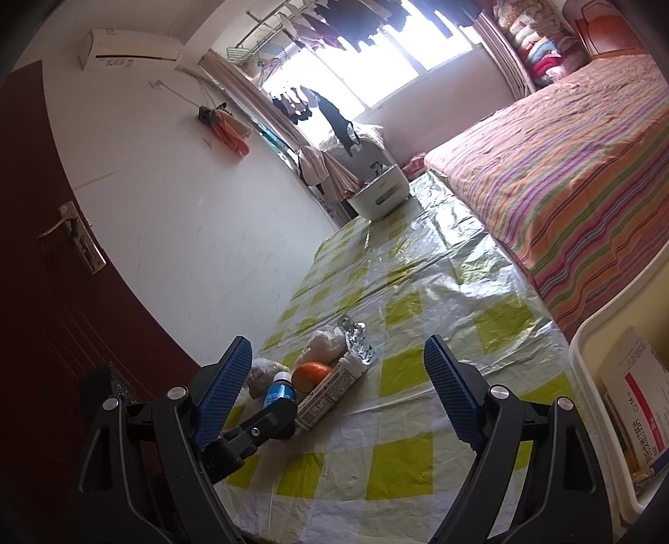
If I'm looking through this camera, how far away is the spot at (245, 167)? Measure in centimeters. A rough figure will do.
Around 130 cm.
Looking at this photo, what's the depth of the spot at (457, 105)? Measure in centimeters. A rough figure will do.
Roughly 205 cm.
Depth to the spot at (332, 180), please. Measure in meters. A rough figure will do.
The spot at (332, 180) sits about 1.91 m away.
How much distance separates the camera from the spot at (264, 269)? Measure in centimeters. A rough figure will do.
105 cm from the camera.
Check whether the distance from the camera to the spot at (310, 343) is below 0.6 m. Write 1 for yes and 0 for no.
1
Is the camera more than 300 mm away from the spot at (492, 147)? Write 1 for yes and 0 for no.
1
